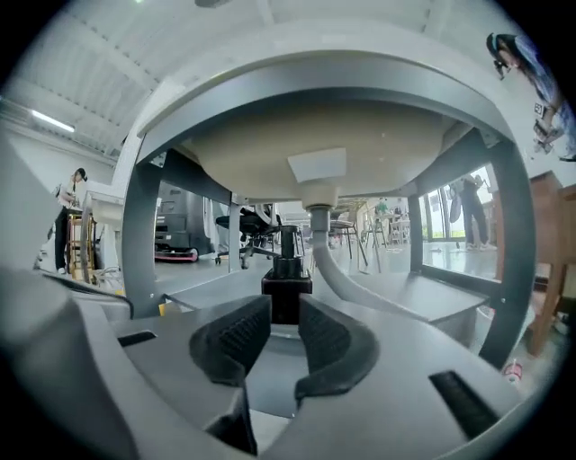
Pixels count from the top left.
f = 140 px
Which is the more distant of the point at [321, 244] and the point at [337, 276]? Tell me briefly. The point at [321, 244], I'd say.
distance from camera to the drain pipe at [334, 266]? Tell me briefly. Approximately 0.231 metres.
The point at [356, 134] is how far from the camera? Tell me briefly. About 0.143 metres.
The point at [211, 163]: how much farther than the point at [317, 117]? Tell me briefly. Around 0.080 metres, I think.
